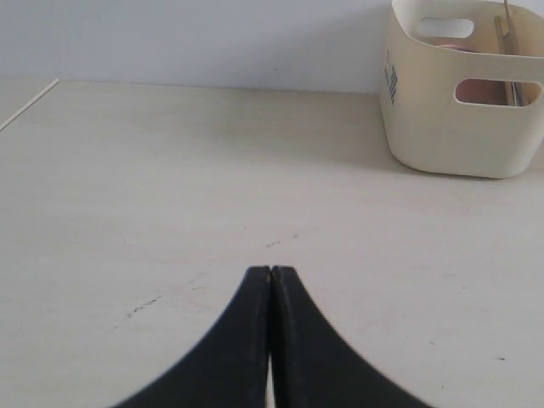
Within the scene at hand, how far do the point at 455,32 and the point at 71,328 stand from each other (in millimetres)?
604

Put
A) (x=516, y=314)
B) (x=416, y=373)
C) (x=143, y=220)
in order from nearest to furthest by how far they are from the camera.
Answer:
(x=416, y=373) < (x=516, y=314) < (x=143, y=220)

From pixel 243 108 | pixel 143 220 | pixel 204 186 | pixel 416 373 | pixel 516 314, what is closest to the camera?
pixel 416 373

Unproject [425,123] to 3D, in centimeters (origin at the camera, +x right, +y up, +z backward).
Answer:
(16.5, 6.5, -44.7)

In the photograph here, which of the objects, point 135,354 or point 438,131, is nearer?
point 135,354

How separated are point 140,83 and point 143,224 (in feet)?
1.16

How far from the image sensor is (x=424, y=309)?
0.33 m

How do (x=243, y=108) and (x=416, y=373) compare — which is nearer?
(x=416, y=373)

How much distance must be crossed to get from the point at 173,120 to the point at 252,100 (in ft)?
0.41

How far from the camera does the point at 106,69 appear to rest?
26.27 inches

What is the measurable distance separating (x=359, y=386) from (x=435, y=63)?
1.307 feet

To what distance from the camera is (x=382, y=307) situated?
1.075 ft

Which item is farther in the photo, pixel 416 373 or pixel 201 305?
pixel 201 305

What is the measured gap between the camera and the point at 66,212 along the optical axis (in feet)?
1.36

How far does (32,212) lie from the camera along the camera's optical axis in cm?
41.5

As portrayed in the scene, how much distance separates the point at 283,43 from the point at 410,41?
244 millimetres

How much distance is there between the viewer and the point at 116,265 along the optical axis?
359 millimetres

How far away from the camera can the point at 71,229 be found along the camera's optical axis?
39.4 centimetres

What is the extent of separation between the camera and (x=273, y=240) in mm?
387

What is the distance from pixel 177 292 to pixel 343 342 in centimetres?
27.7

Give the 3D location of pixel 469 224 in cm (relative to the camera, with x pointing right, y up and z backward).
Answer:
(19.4, -3.9, -41.1)

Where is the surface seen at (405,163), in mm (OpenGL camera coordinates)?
(158, 25, -489)

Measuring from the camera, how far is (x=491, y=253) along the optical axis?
379 millimetres
